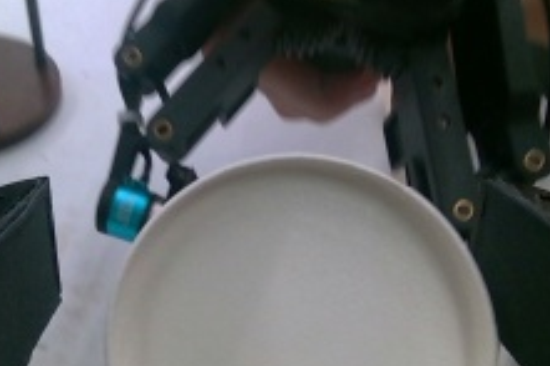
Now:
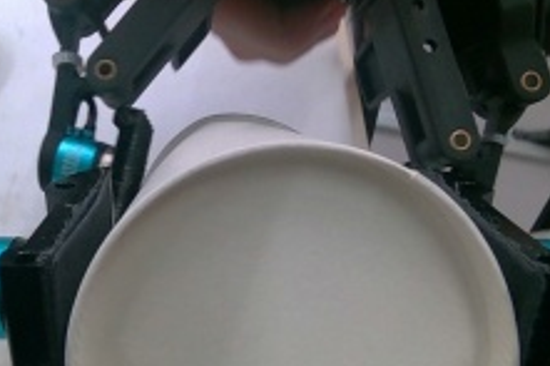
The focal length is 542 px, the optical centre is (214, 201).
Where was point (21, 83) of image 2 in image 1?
[83, 122]
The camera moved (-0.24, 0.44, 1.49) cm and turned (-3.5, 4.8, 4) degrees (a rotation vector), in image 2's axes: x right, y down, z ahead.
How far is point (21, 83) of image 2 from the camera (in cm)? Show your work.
In image 1: (83, 122)
Lens distortion: small
With the camera's turn undone = (83, 122) rotated by (3.5, -4.8, -4) degrees = (26, 97)
Disparity in y = 97 - 83 = 14 px
Pixels from centre = 97 - 201 = -104 px
Depth = (focal length · move down - pixels from centre · move ahead) / disparity = (542 · 0.44 - (-104) · 1.49) / 14 = (238.48 - (-154.96)) / 14 = 393.44 / 14 = 28.1 cm
